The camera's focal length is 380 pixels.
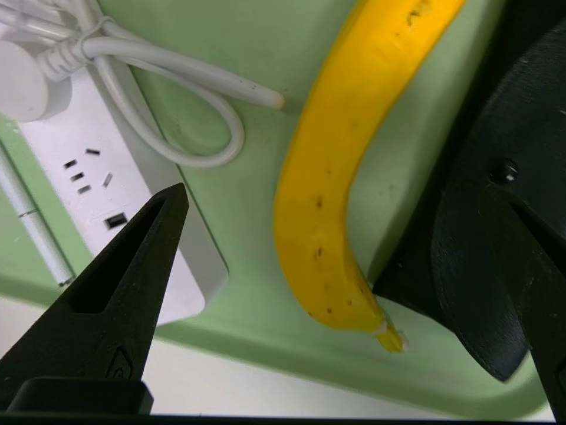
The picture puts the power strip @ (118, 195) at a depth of 17.7 centimetres.
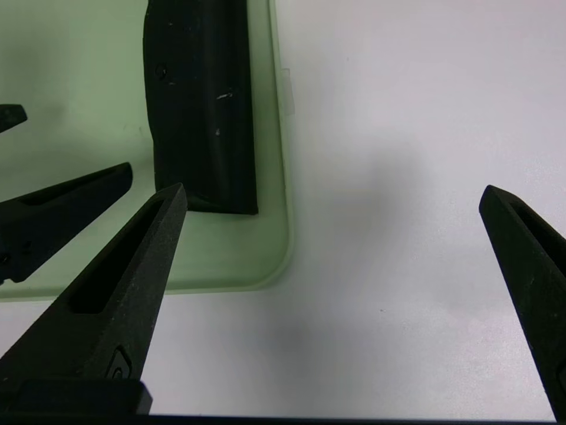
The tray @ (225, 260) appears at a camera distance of 25.8 centimetres.
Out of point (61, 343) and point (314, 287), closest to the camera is point (61, 343).
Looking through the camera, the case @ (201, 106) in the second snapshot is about 22.2 centimetres away.
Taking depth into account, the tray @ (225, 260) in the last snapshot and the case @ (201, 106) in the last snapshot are 10.0 centimetres apart.
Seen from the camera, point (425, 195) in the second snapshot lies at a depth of 22.5 centimetres.
